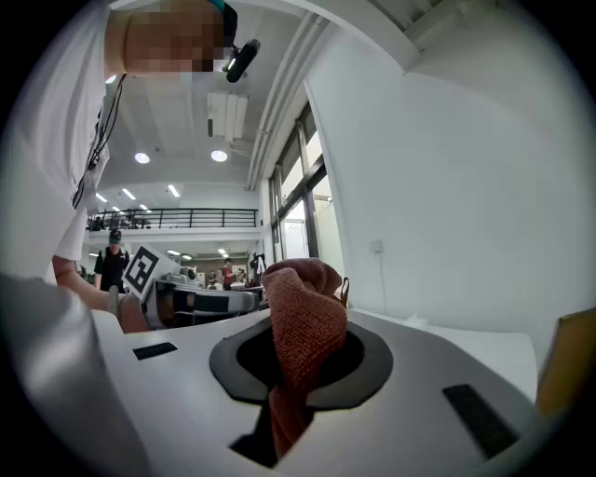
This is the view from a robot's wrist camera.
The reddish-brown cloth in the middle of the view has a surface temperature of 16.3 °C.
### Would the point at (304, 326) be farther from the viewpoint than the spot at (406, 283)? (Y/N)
N

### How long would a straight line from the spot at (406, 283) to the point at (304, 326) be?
3.1 ft

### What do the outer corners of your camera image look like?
Dark, with a rounded fisheye border

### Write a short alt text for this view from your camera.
Fisheye view of a reddish-brown cloth in a bright workspace

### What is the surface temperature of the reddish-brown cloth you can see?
16.3 °C

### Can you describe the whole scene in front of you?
A crumpled reddish-brown cloth is in the centre, by a dark, roughly ring-shaped part on a pale surface. A person with a blurred face leans in from the left, near a black-and-white square marker. Behind them is a bright, high-ceilinged room with tall windows, a railed upper level, and other people in the distance.

